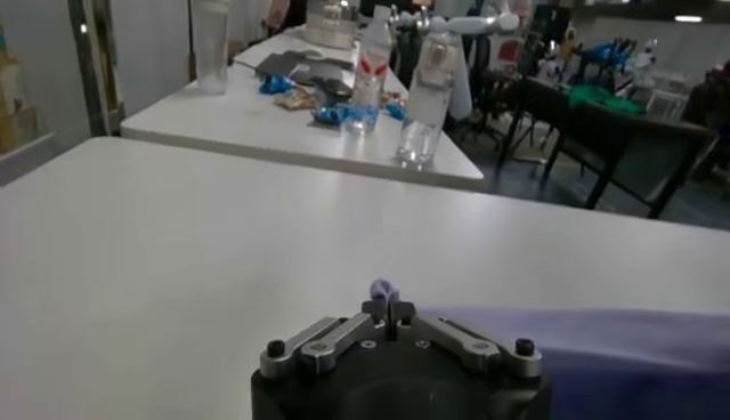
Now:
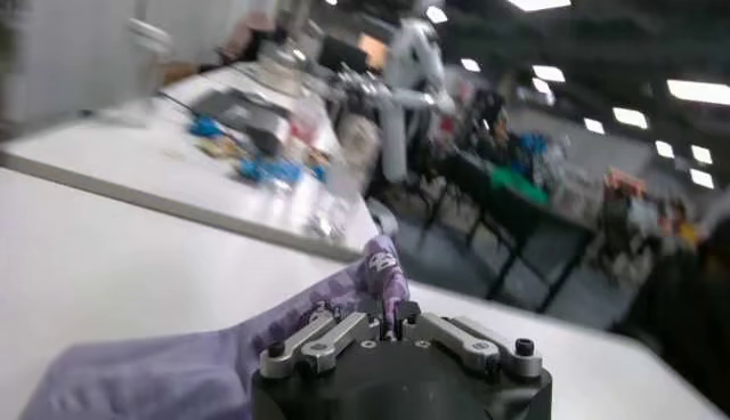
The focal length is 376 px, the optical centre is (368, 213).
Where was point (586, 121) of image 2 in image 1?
[678, 18]
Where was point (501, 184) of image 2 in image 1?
[581, 101]
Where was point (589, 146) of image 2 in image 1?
[683, 44]
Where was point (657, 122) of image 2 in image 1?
out of view
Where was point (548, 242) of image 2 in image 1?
[643, 158]
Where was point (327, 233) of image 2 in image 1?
[415, 161]
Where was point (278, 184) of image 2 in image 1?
[357, 125]
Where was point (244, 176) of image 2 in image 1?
[323, 122]
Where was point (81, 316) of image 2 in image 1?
[221, 246]
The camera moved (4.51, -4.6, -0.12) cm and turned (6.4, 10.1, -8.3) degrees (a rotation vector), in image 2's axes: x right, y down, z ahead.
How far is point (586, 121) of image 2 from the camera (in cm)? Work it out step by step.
In image 1: (678, 18)
Lens distortion: small
With the camera's turn undone = (678, 18) rotated by (-6.4, -10.1, 8.3) degrees = (588, 122)
Shift in x = 588 − 586 = 2 px, too small to triangulate
Estimated depth ≈ 521.5 cm
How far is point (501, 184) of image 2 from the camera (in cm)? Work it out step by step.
In image 1: (581, 101)
Lens distortion: small
With the camera's turn undone = (581, 101) rotated by (-6.4, -10.1, 8.3) degrees = (507, 176)
Shift in y = 176 − 184 = -8 px, too small to triangulate
Estimated depth ≈ 241.7 cm
